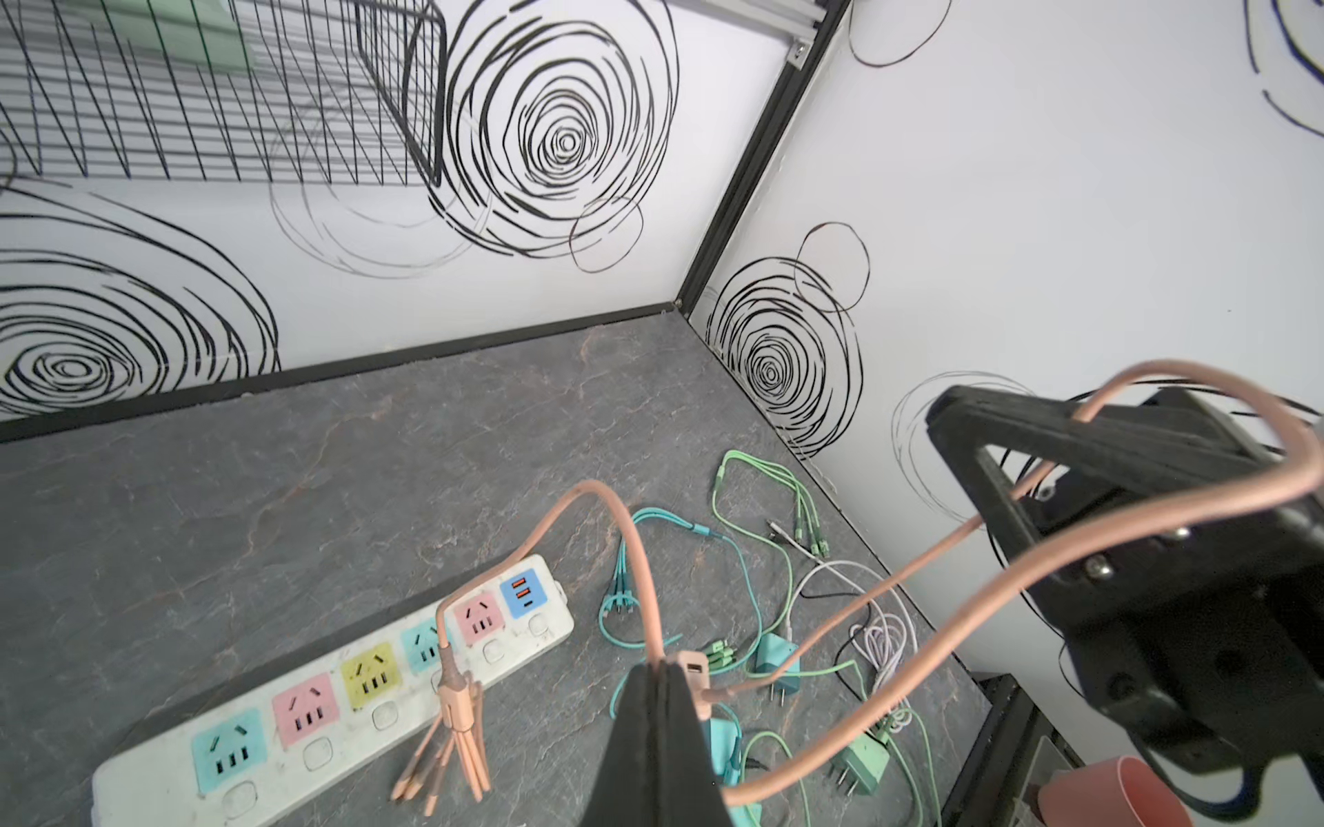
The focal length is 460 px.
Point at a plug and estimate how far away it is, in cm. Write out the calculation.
Position in the image: (862, 762)
Opposite edges: (834, 765), (888, 763)
Apparent size = sqrt((888 - 834)**2 + (765 - 763)**2) = 54 px
Actual size ~ 5.2 cm
Depth = focal length * actual size / apparent size = 460 * 5.2 / 54 = 44.3 cm
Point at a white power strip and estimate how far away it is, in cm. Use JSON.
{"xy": [259, 753], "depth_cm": 31.3}
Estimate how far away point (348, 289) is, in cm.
51.1
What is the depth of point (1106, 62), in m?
0.423
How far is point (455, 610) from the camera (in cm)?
40.4
